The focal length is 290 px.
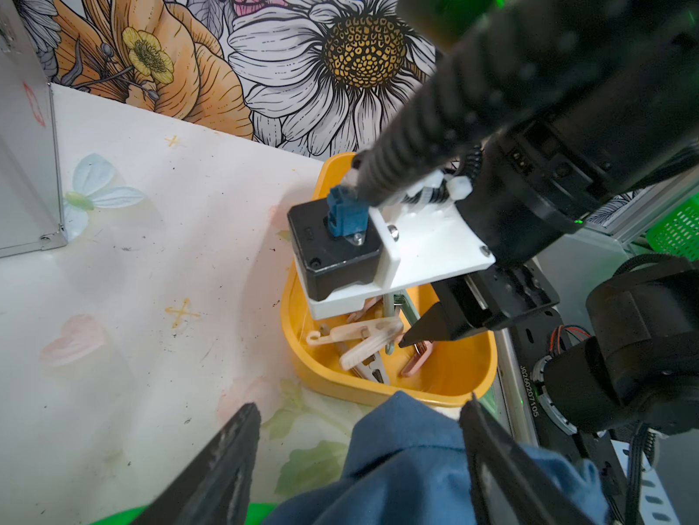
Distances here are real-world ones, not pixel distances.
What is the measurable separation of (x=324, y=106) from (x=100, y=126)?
275 millimetres

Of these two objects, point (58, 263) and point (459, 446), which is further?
point (58, 263)

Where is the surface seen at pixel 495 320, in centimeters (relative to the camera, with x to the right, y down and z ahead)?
(7.2, 2.6, 14.1)

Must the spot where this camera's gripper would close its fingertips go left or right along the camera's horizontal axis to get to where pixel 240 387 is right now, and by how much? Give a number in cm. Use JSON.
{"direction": "left", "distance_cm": 8.7}

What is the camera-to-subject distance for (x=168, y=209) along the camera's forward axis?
31.7 centimetres

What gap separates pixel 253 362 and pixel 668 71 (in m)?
0.27

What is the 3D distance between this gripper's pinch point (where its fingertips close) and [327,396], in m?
0.15

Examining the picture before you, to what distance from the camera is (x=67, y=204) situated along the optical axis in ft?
0.96

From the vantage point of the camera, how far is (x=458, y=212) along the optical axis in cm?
15.3

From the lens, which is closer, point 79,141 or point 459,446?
point 459,446

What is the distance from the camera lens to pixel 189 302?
26.4 cm

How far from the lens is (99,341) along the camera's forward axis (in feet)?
0.76

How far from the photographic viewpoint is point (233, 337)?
0.25 metres

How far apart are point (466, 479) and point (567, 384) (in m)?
0.19

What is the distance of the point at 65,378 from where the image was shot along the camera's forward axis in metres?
0.21

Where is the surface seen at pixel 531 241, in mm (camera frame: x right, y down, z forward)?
(89, -10, 138)

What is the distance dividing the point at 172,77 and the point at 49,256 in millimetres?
292

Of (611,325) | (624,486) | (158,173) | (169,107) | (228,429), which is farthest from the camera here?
(169,107)

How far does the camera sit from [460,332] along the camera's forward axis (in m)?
0.16

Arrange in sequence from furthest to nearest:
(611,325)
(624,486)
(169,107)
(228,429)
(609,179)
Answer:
1. (169,107)
2. (624,486)
3. (611,325)
4. (609,179)
5. (228,429)

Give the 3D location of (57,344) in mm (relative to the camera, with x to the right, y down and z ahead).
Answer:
(-208, 55, 223)

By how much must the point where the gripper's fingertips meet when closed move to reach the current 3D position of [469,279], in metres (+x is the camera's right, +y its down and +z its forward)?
(0.059, -0.040, 0.056)

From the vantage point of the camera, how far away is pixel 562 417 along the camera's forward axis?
0.822 ft

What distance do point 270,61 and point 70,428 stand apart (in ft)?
1.33

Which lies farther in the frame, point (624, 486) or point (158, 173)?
point (158, 173)

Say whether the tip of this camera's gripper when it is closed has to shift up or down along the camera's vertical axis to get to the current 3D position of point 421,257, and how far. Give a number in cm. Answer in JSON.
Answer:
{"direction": "up", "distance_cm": 5.0}

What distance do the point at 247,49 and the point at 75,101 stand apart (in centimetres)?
21.9
